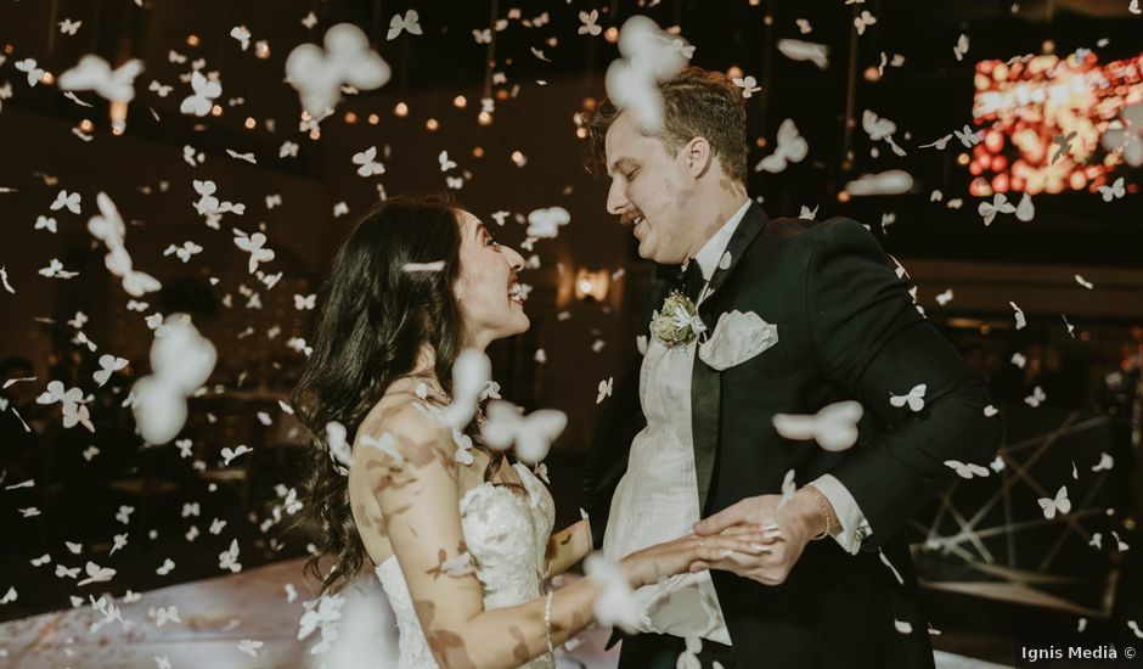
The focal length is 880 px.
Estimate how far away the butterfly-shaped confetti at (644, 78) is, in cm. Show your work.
Endpoints: (678, 36), (643, 130)
Physical size ~ 23.0 cm
Apparent size = sqrt((678 - 643)**2 + (130 - 36)**2) = 100 px
Depth = focal length * physical size / apparent size = 880 * 23.0 / 100 = 202.4 cm
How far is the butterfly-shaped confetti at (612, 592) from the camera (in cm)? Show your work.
Endpoints: (591, 553), (630, 632)
Physical size ~ 15.2 cm
Apparent size = sqrt((630 - 591)**2 + (632 - 553)**2) = 88 px
Depth = focal length * physical size / apparent size = 880 * 15.2 / 88 = 152.0 cm
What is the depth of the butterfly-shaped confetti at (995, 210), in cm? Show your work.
Endpoints: (979, 216), (1011, 202)
Physical size ~ 8.1 cm
Apparent size = sqrt((1011 - 979)**2 + (216 - 202)**2) = 35 px
Depth = focal length * physical size / apparent size = 880 * 8.1 / 35 = 203.7 cm
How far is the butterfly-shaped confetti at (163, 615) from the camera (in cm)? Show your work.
Endpoints: (149, 618), (178, 612)
Physical size ~ 15.5 cm
Apparent size = sqrt((178 - 149)**2 + (618 - 612)**2) = 30 px
Depth = focal length * physical size / apparent size = 880 * 15.5 / 30 = 454.7 cm
